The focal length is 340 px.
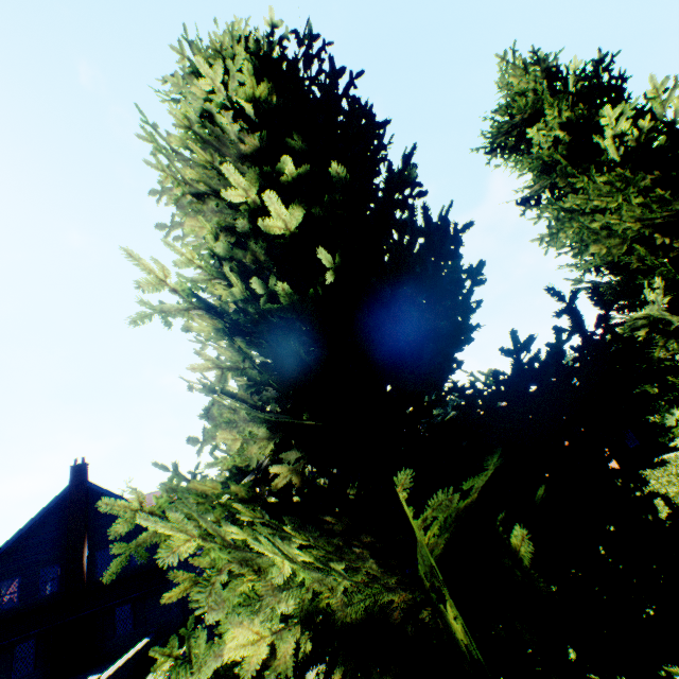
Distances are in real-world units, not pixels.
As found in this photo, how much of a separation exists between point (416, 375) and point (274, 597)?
2522mm

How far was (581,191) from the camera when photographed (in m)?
9.68

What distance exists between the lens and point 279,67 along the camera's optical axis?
5164 millimetres

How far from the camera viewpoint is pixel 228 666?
2.97 m

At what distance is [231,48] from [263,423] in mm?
6455

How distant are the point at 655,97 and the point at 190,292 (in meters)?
11.0

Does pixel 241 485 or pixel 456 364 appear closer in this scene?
pixel 241 485

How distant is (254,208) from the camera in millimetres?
3553

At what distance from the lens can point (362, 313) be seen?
3635 millimetres

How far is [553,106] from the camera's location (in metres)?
9.51

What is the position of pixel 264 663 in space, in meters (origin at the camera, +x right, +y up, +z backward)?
(-0.64, -2.76, -2.89)

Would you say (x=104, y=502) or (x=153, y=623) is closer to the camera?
(x=104, y=502)

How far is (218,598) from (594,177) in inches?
415

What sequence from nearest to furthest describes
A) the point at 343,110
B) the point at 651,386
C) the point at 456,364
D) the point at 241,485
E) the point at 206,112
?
the point at 241,485 < the point at 456,364 < the point at 343,110 < the point at 206,112 < the point at 651,386

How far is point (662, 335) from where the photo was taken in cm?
784

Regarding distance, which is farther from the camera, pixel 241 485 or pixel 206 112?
pixel 206 112

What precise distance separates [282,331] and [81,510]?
29169 millimetres

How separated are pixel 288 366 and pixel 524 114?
12.1 metres

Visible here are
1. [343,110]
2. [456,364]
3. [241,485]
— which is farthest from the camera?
[343,110]

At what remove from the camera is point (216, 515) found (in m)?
3.29

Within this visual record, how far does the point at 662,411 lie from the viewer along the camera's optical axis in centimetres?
712

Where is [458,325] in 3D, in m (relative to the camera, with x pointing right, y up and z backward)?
(1.21, 0.15, -3.45)

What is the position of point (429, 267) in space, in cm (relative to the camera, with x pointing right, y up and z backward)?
(87, 69, -328)
